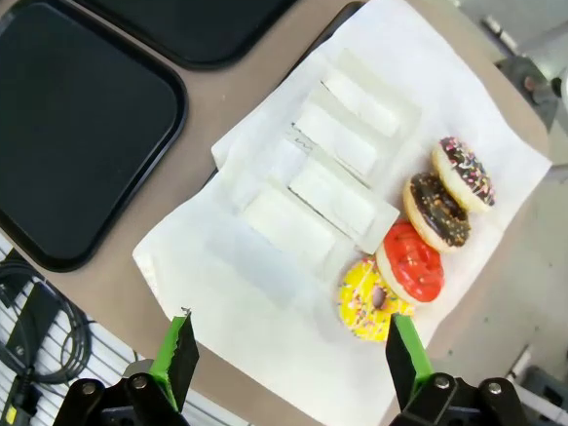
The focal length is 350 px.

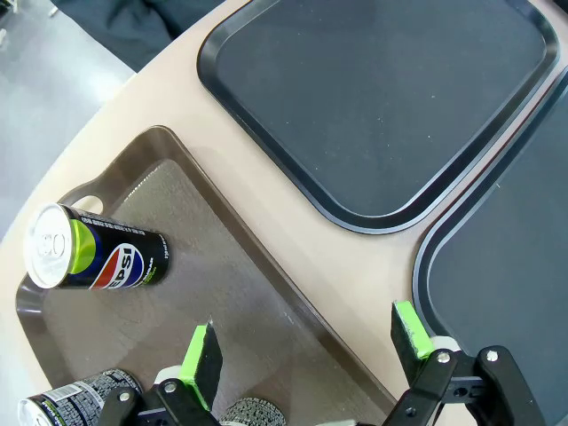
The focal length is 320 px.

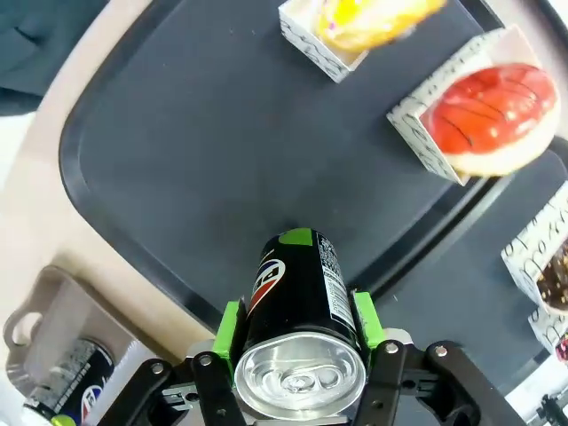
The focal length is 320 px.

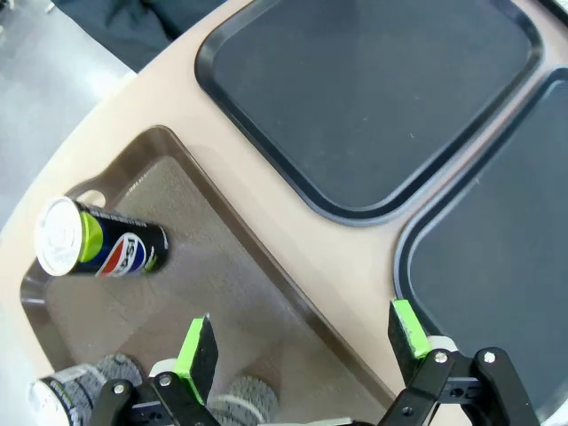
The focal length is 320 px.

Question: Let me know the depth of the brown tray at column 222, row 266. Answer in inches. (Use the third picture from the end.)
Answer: 9.9 in.

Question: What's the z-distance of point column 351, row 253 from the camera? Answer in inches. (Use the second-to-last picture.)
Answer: 9.4 in.

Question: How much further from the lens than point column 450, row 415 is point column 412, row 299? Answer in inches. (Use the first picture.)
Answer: 9.5 in.

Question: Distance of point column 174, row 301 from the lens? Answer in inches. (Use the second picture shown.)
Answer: 10.1 in.

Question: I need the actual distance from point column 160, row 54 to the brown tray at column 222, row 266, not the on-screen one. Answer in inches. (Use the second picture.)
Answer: 9.3 in.

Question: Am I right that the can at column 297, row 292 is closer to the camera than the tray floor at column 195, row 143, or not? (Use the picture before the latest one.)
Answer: Yes.

